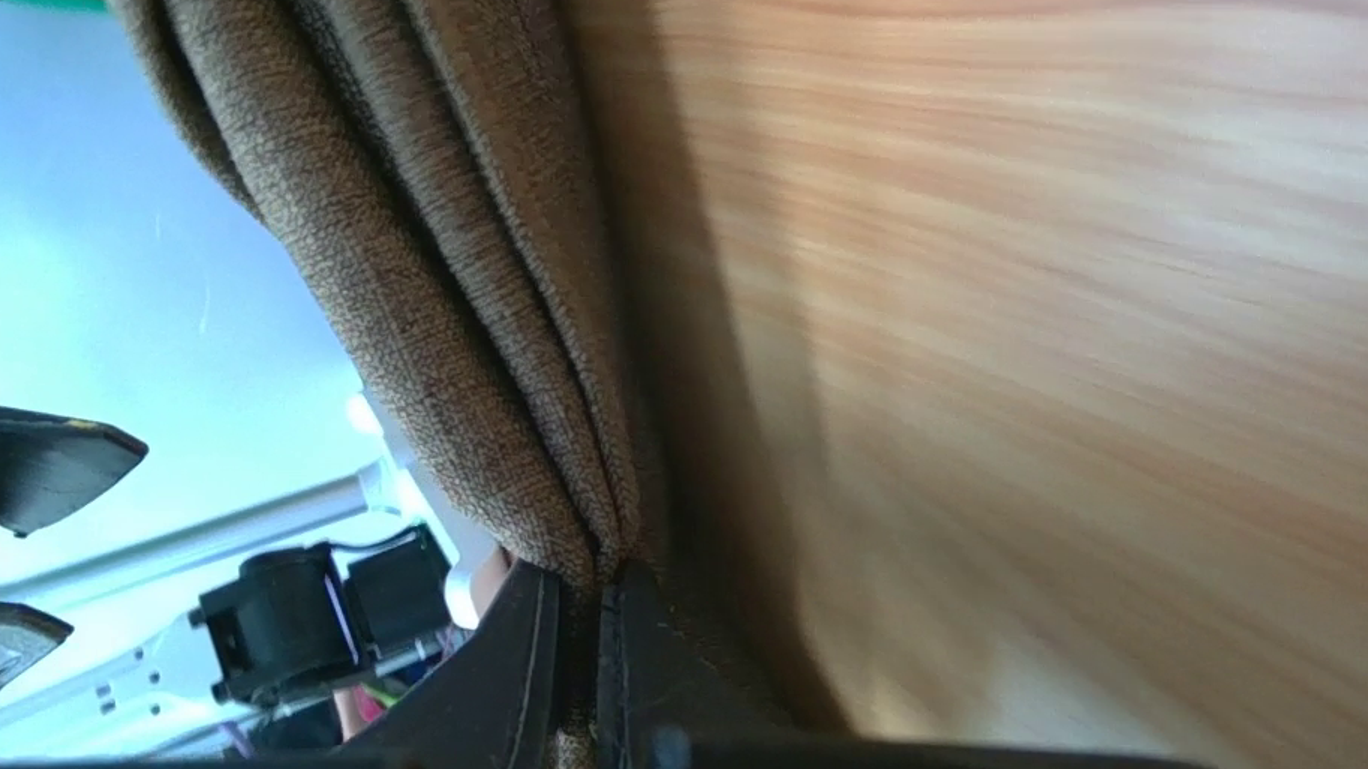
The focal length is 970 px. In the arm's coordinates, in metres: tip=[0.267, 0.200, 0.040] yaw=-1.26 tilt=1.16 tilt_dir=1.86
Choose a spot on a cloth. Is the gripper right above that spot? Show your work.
Cloth: pixel (397, 200)
Going straight down, the gripper lands at: (748, 511)
Offset right in the image ≈ -0.032 m
Offset up in the image ≈ 0.050 m
Image right, in the arm's axes = (cos(yaw), sin(yaw)) = (cos(-1.26), sin(-1.26)) = (0.306, -0.952)
Image up, in the arm's axes = (-sin(yaw), cos(yaw)) = (0.952, 0.306)
Move = offset right × image right + offset up × image up = -0.032 × (0.306, -0.952) + 0.050 × (0.952, 0.306) = (0.038, 0.046) m
Goal = tip + move = (0.267, 0.200) + (0.038, 0.046) = (0.305, 0.246) m
Length of the move = √(0.038² + 0.046²) = 0.060 m
Lined up (within 0.02 m)? 0.060 ≥ 0.02, so no
